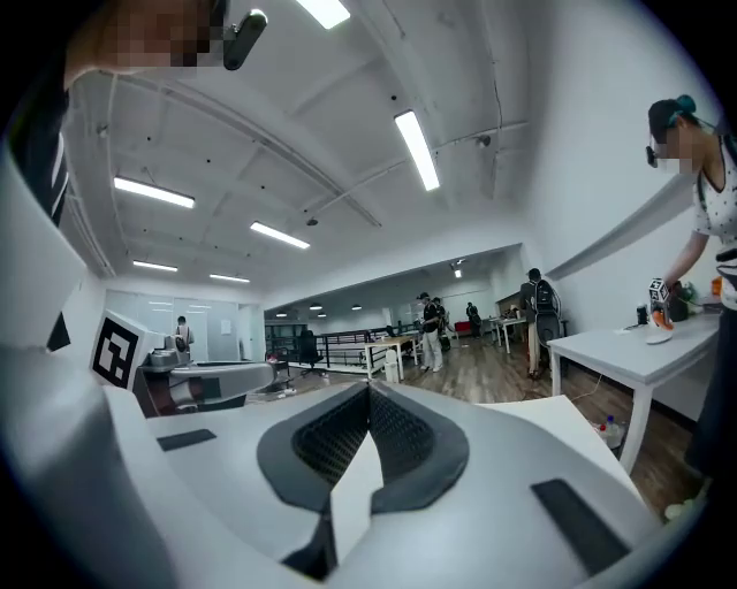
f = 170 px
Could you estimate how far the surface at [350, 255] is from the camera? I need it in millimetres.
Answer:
4372 mm
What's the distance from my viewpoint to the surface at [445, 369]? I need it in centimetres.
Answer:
319.5 cm
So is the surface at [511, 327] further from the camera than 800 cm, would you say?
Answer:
no
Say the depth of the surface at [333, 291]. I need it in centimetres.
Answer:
466.1 cm
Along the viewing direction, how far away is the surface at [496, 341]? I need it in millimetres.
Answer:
4801 mm
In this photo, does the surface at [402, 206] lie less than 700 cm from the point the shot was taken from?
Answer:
yes
